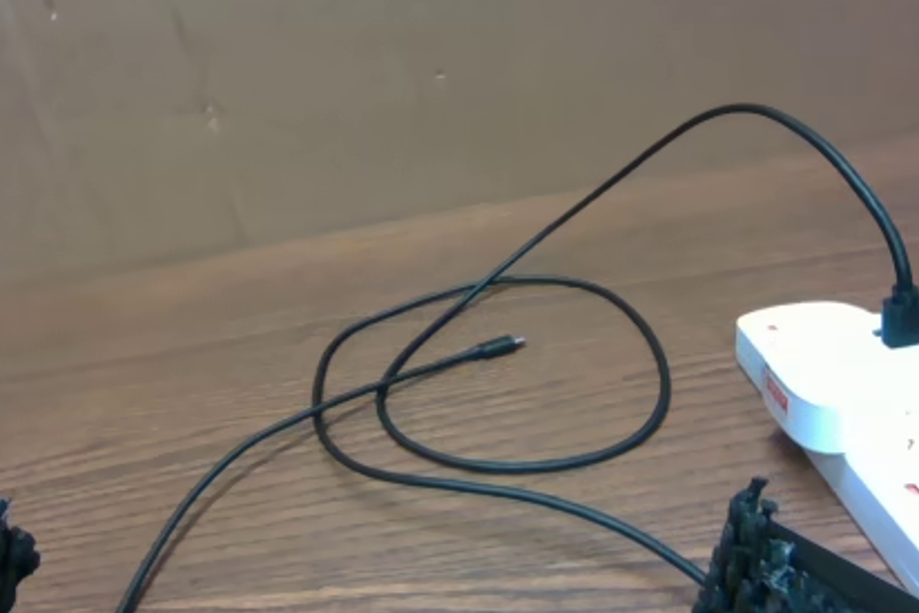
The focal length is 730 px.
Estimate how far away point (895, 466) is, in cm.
26.4
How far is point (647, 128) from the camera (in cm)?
58.0
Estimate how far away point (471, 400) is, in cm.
39.0
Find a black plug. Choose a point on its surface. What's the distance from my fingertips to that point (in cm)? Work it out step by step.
Where the fingertips would meet: pixel (364, 545), depth ≈ 9.5 cm
Black plug: pixel (904, 306), depth ≈ 26.8 cm
Forward = object depth − fingertip depth = 26.8 − 9.5 = 17.3 cm
Right of the fingertips ≈ 20.1 cm
Down from the fingertips ≈ -2.5 cm
Distance = √(forward² + right² + down²) = √(17.3² + 20.1² + (-2.5)²) = 26.6 cm
